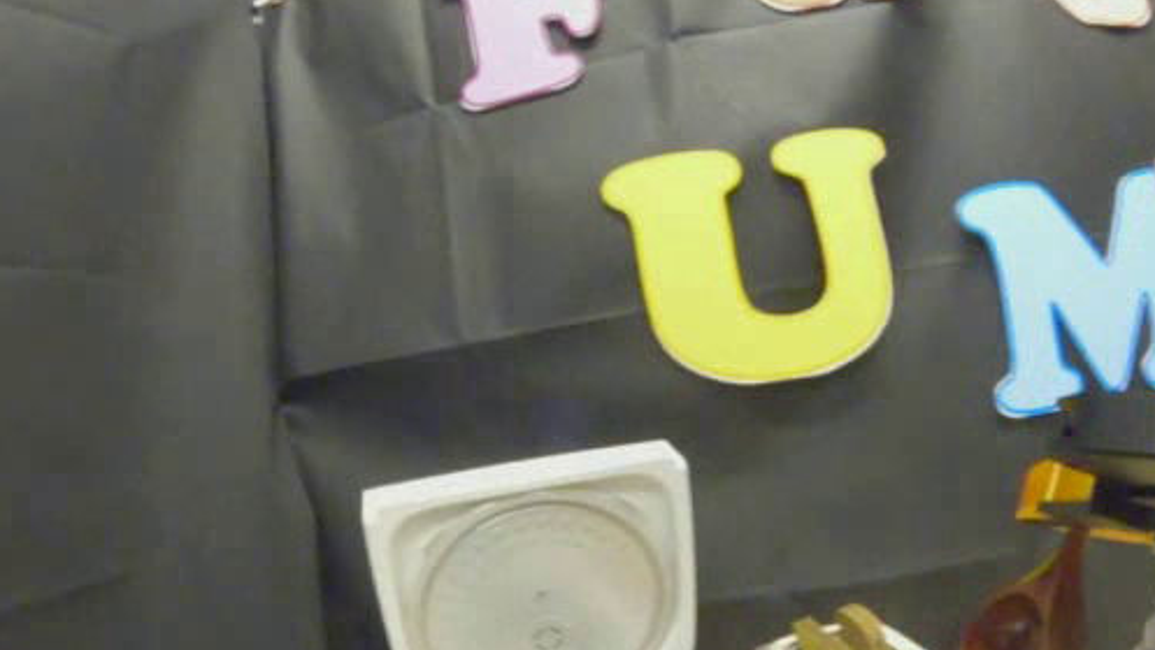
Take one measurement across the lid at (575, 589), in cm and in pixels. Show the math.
Real span ~ 26.2 cm
Opposite edges: (382, 618), (692, 573)
Apparent span = sqrt((692 - 382)**2 + (618 - 573)**2) = 313 px
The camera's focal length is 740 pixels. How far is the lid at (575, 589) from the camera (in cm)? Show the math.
Depth = focal length * real span / apparent span = 740 * 26.2 / 313 = 61.9 cm
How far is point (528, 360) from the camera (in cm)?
97.2
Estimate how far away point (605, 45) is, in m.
0.940
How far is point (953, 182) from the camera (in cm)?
76.8
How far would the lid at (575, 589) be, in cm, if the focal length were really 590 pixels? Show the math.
Depth = focal length * real span / apparent span = 590 * 26.2 / 313 = 49.4 cm
